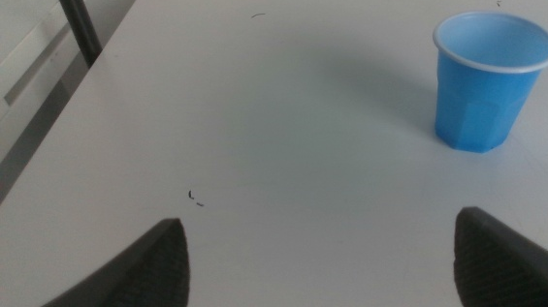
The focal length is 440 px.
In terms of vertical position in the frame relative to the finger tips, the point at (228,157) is further up.
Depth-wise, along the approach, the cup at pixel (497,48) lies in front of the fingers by 20.1 centimetres.
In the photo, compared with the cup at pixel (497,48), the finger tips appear lower.
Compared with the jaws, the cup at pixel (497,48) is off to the right.
